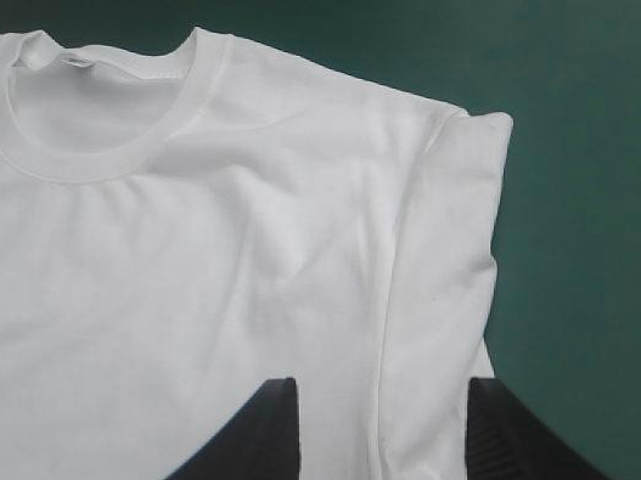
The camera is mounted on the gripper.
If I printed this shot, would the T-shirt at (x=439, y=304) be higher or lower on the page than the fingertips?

higher

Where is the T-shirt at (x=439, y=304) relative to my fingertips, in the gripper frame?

3.3 cm right, 5.3 cm down, 17.2 cm forward

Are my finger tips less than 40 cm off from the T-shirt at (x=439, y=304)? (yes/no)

yes

